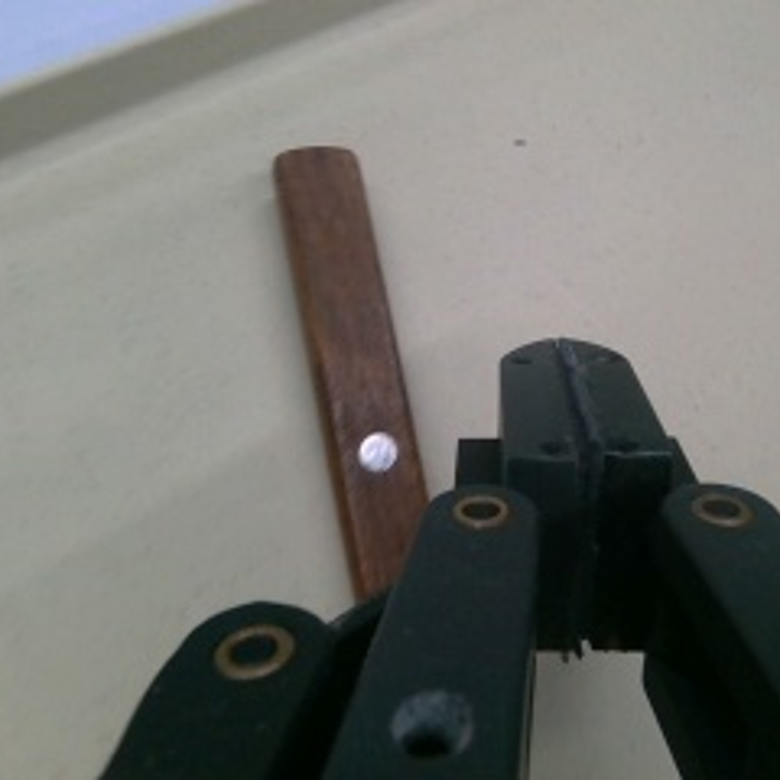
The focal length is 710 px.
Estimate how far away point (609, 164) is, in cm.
16.1
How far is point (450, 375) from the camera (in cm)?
13.2
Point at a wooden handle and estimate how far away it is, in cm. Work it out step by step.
Pixel: (352, 381)
Edges: (314, 376), (397, 360)
Size in the image = √((397 − 314)² + (376 − 360)²) = 85 px
Physical size ≈ 1.4 cm
Depth = focal length × physical size ÷ size in the image = 710 × 1.4 ÷ 85 = 11.7 cm
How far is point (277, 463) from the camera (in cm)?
11.9
